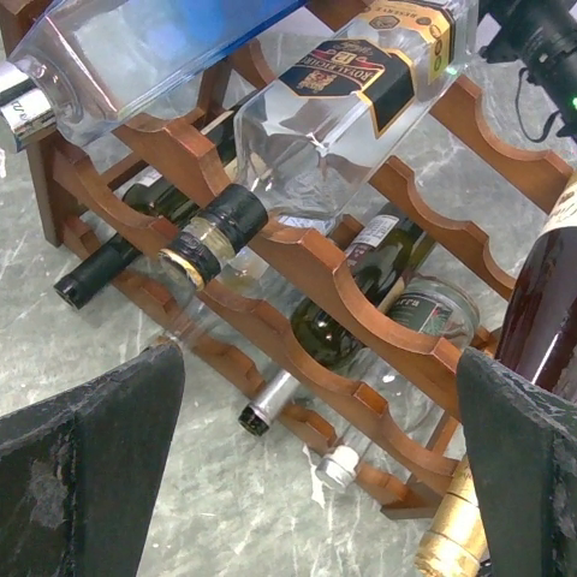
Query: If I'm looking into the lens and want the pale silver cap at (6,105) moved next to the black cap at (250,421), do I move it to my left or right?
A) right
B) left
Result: B) left
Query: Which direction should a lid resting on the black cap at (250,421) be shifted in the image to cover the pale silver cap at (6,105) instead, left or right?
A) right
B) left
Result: B) left
